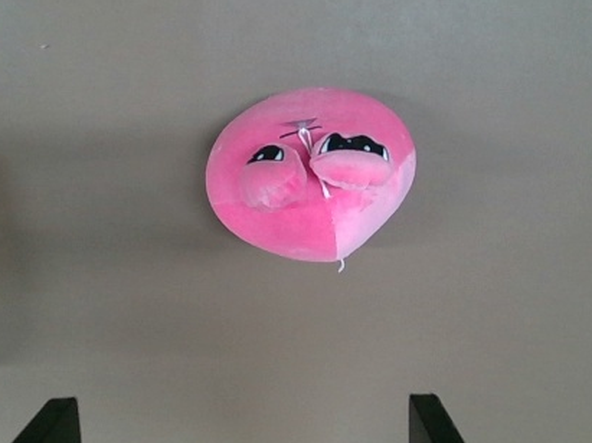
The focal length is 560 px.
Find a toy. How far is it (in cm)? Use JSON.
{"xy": [310, 171], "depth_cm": 41.9}
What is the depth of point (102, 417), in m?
0.654
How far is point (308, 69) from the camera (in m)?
0.549
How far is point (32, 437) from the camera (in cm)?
13.2
